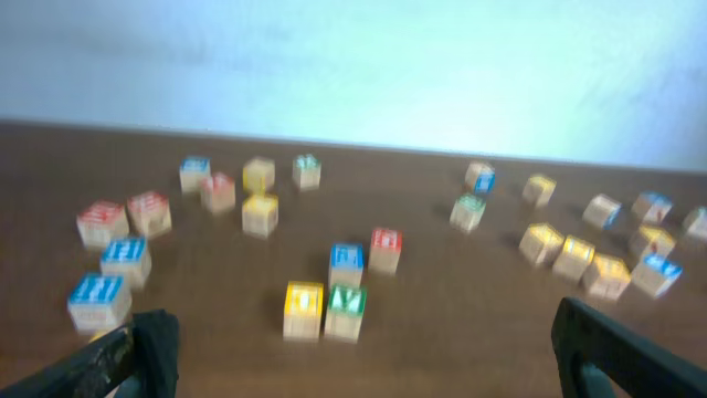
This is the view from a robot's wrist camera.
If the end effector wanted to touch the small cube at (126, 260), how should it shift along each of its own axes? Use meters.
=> Left: 0.194 m, down: 0.109 m and forward: 0.180 m
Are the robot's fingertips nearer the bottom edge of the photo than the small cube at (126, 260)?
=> Yes
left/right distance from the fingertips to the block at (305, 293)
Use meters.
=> Left: 0.040 m
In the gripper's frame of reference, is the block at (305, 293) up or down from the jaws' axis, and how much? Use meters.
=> Down: 0.131 m
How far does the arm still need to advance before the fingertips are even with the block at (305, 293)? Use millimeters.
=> Approx. 165 mm
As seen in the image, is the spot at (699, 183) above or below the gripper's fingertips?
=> Above
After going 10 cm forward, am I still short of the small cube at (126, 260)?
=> Yes
